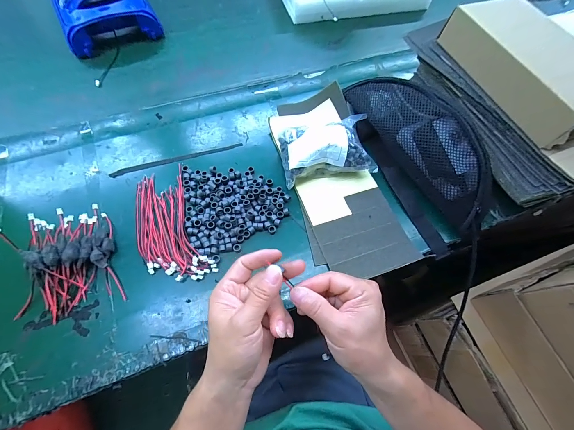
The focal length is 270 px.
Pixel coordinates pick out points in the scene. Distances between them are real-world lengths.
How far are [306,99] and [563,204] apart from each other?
2.560 ft

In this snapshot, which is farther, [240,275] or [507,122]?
[507,122]

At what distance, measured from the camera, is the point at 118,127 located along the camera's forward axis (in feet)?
1.458

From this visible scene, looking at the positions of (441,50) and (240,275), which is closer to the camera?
(240,275)

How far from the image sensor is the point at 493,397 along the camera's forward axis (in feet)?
1.545

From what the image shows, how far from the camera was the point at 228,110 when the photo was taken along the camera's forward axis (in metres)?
0.475

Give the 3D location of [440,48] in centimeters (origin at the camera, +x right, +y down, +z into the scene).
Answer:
(24.2, -26.4, 42.9)

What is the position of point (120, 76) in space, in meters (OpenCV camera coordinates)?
(-0.305, -0.254, 0.498)

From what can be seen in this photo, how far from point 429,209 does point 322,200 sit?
157 millimetres

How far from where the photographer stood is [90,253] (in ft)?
1.089

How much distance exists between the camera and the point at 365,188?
412mm

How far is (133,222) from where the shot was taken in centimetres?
37.1

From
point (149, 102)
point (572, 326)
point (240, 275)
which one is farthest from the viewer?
point (149, 102)

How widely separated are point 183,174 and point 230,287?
21.8 cm

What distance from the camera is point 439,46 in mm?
429

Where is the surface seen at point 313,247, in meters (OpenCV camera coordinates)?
(0.035, 0.044, 0.367)

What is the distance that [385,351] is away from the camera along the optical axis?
24.7cm

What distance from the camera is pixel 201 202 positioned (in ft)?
1.256

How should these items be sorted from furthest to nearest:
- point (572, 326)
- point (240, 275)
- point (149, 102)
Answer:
point (149, 102)
point (572, 326)
point (240, 275)

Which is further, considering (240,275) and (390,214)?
(390,214)

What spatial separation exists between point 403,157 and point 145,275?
39.6 centimetres

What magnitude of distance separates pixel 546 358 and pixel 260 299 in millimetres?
489

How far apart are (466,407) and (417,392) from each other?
1.373ft
